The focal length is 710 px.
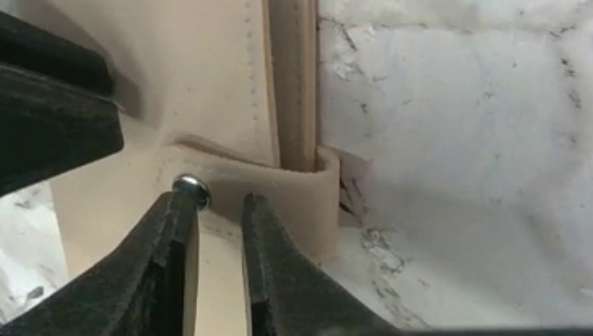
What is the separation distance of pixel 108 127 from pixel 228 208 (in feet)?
0.107

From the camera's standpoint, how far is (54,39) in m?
0.149

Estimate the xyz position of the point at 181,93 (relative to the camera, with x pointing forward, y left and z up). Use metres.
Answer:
(0.155, 0.026, 0.017)

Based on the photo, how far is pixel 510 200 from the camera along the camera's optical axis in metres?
0.145

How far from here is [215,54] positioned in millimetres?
146

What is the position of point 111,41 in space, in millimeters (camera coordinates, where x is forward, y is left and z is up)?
(158, 43, 29)

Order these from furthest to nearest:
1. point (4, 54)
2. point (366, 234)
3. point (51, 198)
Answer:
point (51, 198)
point (366, 234)
point (4, 54)

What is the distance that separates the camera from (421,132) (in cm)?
14.8

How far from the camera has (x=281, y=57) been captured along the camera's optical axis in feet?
0.482

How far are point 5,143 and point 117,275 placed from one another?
0.058 metres

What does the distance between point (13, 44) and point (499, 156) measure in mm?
102

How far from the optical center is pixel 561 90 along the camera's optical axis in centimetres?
13.2

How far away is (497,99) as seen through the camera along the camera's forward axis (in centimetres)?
13.8

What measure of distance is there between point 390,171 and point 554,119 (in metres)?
0.036

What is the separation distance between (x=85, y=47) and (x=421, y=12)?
75mm

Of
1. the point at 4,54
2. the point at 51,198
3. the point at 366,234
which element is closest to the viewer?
the point at 4,54

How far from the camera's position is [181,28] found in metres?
0.147

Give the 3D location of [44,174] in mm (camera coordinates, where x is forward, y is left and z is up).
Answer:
(151, 55, -1)

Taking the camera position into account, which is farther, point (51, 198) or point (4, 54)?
point (51, 198)

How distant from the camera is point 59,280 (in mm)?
233

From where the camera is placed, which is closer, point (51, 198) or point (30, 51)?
point (30, 51)

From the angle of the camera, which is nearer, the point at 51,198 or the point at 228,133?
the point at 228,133

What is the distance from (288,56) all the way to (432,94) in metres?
0.030
